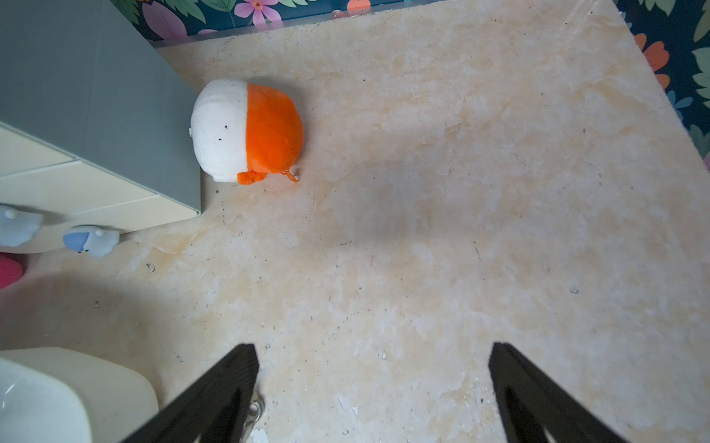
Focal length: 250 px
* **lateral gap from the gripper to the orange-and-white plush (mm):** left by 97
* **Gripper-view vertical move to the orange-and-white plush:** up
* **the orange-and-white plush depth along approach from the jaw tips (mm):** 155
